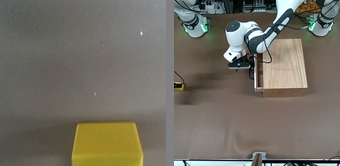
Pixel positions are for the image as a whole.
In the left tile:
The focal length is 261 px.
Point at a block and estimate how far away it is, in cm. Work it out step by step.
Position in the image: (107, 165)
Endpoints: (72, 165), (142, 165)
Span in the image = 142 − 72 = 70 px
Actual span ≈ 5.0 cm
Distance from the camera = focal length × actual span / span in the image = 261 × 5.0 / 70 = 18.6 cm
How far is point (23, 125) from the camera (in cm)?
22.5
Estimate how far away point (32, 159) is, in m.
0.24
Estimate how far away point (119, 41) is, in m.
0.19
